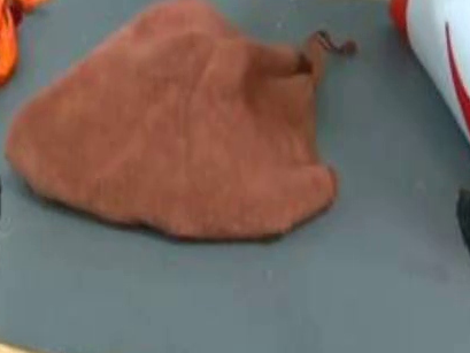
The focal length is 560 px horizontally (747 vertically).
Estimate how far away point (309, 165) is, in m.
0.292
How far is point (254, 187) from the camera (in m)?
0.253
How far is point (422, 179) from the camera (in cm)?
30.1
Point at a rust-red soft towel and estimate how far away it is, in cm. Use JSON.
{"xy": [179, 132], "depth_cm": 26.8}
